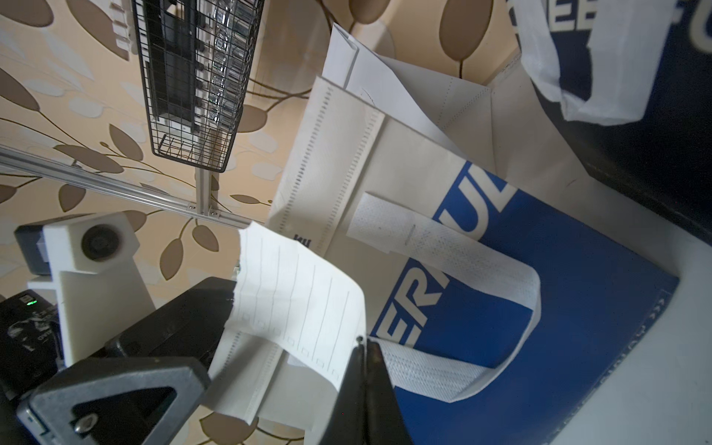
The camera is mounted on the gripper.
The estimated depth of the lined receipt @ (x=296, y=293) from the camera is 12.6 centimeters.
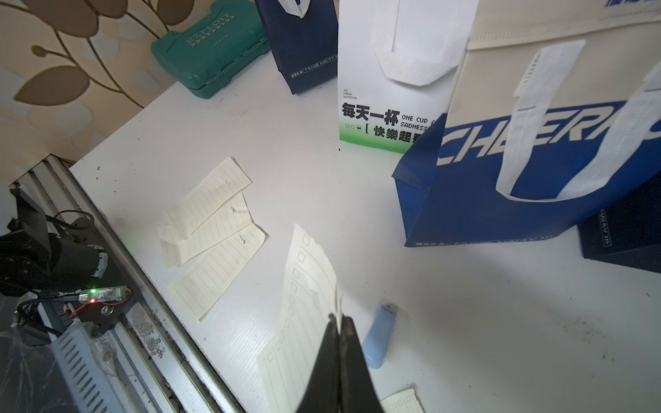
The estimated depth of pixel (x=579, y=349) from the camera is 25.3 centimeters.
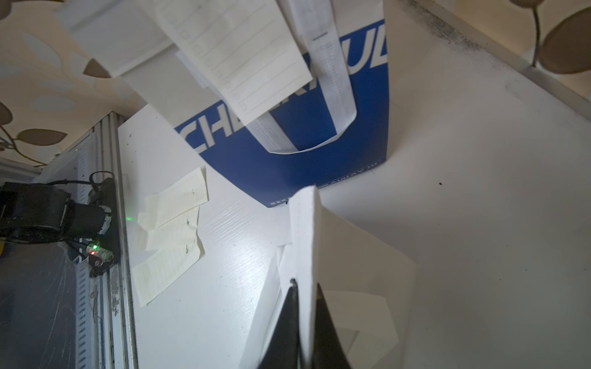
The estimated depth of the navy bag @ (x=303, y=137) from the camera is 22.0 centimeters.
